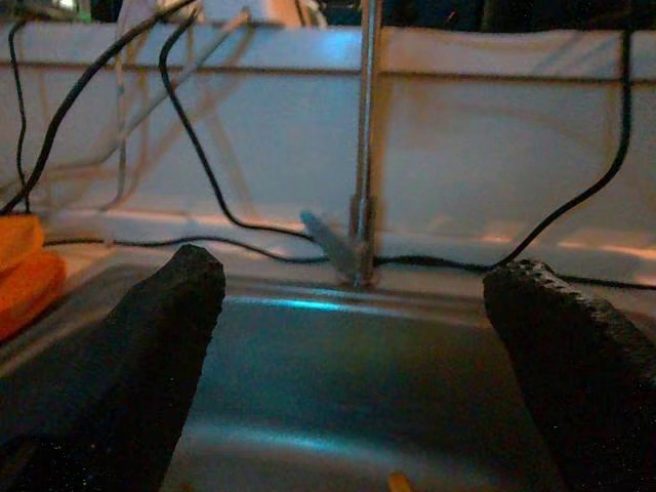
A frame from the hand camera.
Out of the lever at <329, 246> and point <616, 454>, which is closer in? Reply in plain English.
Depth-wise, of the lever at <329, 246> and point <616, 454>, the nearer is point <616, 454>.

which one is more distant point <636, 397> or point <508, 270>
Reply in plain English.
Between point <636, 397> and point <508, 270>, the one lying at greater depth is point <508, 270>.

Is point <518, 332> at less than 4 centimetres from the camera? Yes or no?
No

Am I right that point <191, 342> is closer to the camera than point <337, 295>, or not? Yes or no?
Yes

Point <60, 65> is how far from the camera? Reply in plain English.
In camera coordinates, point <60, 65> has a depth of 41.2 centimetres.

How far does point <337, 295> sit from the lever at <329, 246>? Reply in plain English.
In the real scene, the lever at <329, 246> and point <337, 295> are separated by 4.7 centimetres, point to point.

